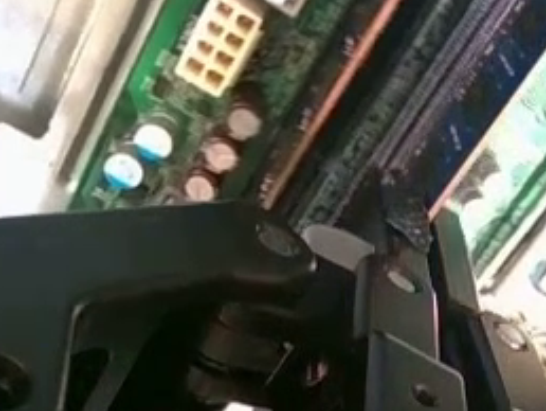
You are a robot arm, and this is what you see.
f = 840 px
**Question:** Looking at this photo, is the point at [170, 136] or the point at [81, 314] farther from where the picture was taken? Reply in plain English.
**Answer:** The point at [170, 136] sits farther back.

**Question:** depth of the point at [286, 280]
I need it in centimetres. Reply in plain English.
**Answer:** I'd estimate 10.7 cm.

**Question:** Any idea how far the point at [79, 392] is from the point at [170, 136] (centimetres)? Reply in plain English.
**Answer:** roughly 9.4 cm

**Question:** Along the viewing direction, how far away is the point at [79, 392] (centimetres)? Reply in plain English.
**Answer:** 9.3 cm, roughly.

**Question:** What's the z-distance of the point at [271, 253] from the camera (centimetres)? Reply in plain English.
**Answer:** Around 11.0 cm.

**Question:** How far is the point at [276, 346] from where the picture was taken (centimetres)? Reply in plain English.
**Answer:** Estimated at 10.9 cm.

**Question:** how far apart the point at [276, 346] and the point at [286, 280]
I need it in centimetres. Reply in plain English.
**Answer:** Just about 0.9 cm.

**Question:** Between the point at [81, 314] and the point at [271, 253], how far is it (centimetres)? Reply in plain English.
**Answer:** Roughly 3.2 cm.

